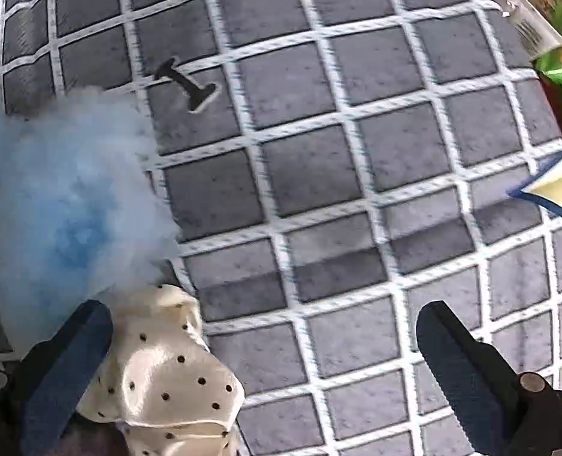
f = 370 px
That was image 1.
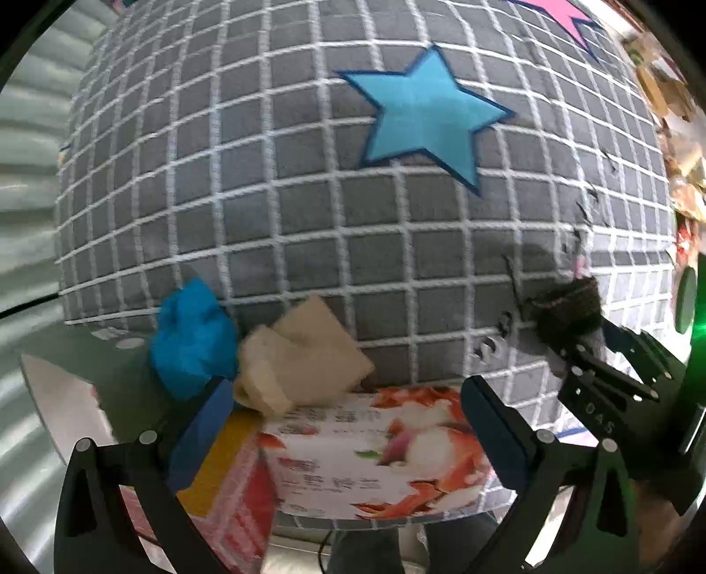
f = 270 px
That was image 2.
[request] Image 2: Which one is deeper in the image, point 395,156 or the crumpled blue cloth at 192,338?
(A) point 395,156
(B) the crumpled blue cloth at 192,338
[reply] (A) point 395,156
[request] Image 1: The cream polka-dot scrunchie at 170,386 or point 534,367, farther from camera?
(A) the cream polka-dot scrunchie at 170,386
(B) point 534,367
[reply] (B) point 534,367
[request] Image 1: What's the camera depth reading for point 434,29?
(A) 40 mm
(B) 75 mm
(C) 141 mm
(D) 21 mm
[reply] (C) 141 mm
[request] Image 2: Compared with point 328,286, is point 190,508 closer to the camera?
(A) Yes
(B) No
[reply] (A) Yes
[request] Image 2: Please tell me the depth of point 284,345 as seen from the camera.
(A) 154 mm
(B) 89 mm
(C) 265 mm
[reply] (A) 154 mm
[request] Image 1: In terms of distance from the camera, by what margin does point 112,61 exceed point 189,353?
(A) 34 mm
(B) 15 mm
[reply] (A) 34 mm
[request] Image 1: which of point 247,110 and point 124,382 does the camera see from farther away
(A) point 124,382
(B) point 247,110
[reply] (B) point 247,110
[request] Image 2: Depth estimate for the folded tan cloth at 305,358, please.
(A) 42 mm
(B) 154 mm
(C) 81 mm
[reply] (B) 154 mm
